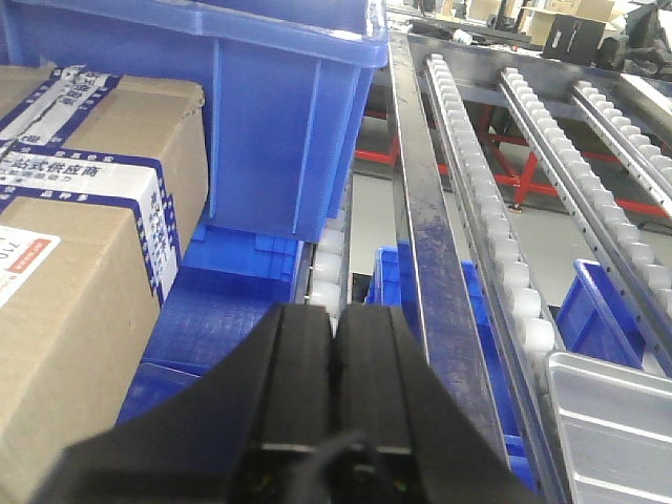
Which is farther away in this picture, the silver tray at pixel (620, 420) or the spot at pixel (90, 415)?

the silver tray at pixel (620, 420)

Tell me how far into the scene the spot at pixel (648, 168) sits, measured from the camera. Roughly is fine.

roughly 0.77 metres

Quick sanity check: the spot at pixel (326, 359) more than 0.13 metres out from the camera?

no

